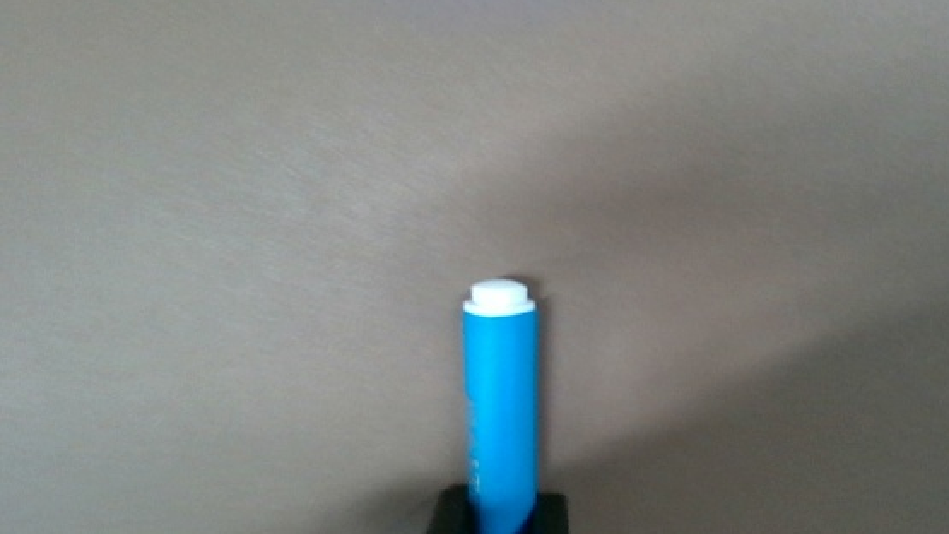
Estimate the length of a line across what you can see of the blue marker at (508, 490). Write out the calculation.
Actual size ≈ 1.5 cm
Endpoints: (469, 490), (536, 490)
Size in pixels = 536 - 469 = 67 px
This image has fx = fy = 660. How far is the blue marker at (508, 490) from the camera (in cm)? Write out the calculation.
Distance from the camera = focal length × actual size / size in pixels = 660 × 1.5 / 67 = 14.8 cm
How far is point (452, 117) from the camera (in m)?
0.147
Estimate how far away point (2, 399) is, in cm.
16.4
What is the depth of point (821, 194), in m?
0.144
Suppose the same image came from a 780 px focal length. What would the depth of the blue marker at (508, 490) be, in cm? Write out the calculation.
Distance from the camera = focal length × actual size / size in pixels = 780 × 1.5 / 67 = 17.5 cm
